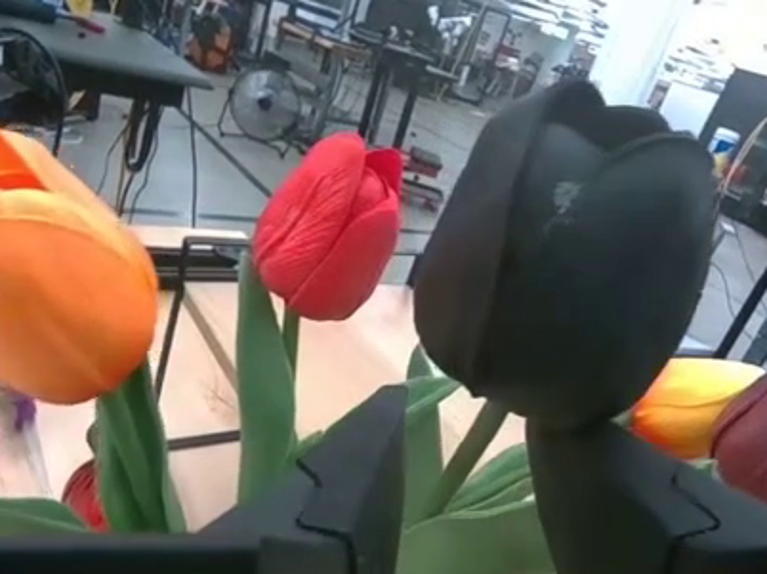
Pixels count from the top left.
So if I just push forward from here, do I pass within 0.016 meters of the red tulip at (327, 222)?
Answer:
Nope
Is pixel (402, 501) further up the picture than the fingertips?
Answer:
Nope.
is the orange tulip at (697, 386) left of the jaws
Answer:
Nope
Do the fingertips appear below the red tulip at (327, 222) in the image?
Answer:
Yep.
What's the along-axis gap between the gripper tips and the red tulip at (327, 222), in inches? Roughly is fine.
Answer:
Looks like 2 inches.
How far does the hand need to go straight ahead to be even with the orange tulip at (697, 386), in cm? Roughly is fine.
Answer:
7 centimeters from the fingertips.
